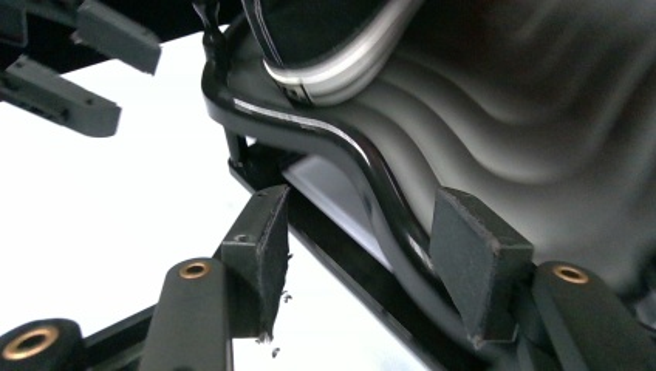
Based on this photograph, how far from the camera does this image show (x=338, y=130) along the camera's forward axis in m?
0.178

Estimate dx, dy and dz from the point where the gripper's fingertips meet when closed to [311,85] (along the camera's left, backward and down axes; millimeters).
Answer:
(18, -81, -64)

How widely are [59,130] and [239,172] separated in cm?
21.2

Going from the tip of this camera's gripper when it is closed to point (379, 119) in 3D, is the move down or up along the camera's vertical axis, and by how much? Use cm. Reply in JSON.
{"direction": "up", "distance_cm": 4.4}

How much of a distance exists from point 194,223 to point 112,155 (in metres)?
0.128

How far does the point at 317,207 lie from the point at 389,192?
121 mm

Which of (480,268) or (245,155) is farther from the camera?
(245,155)

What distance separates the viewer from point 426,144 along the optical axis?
0.183 meters

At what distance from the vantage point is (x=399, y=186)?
0.530ft

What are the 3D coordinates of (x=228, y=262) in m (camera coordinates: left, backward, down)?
(0.020, -0.068, 0.016)

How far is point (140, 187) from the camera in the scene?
299mm

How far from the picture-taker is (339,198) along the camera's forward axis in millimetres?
292

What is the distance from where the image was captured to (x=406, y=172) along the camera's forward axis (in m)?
0.167

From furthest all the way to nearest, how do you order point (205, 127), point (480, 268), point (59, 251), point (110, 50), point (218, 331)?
point (205, 127) → point (59, 251) → point (110, 50) → point (480, 268) → point (218, 331)

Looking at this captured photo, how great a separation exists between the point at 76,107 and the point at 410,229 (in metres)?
0.157

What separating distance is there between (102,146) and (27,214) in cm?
8.8

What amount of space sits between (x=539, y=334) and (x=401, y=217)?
89 mm

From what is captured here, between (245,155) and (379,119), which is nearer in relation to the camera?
(379,119)

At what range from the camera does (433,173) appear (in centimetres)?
17.1

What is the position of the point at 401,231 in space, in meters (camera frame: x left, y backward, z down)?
(-0.033, -0.151, 0.021)

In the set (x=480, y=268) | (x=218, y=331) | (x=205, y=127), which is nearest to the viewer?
(x=218, y=331)

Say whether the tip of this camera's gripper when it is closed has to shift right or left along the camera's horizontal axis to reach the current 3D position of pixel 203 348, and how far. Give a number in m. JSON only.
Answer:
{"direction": "left", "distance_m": 0.027}

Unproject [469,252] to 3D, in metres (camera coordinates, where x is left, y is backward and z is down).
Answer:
(-0.034, -0.080, 0.016)

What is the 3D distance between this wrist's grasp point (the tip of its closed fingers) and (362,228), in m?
0.161

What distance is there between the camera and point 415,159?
17.3 centimetres

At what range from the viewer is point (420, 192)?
16.1cm

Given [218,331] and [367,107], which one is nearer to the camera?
[218,331]
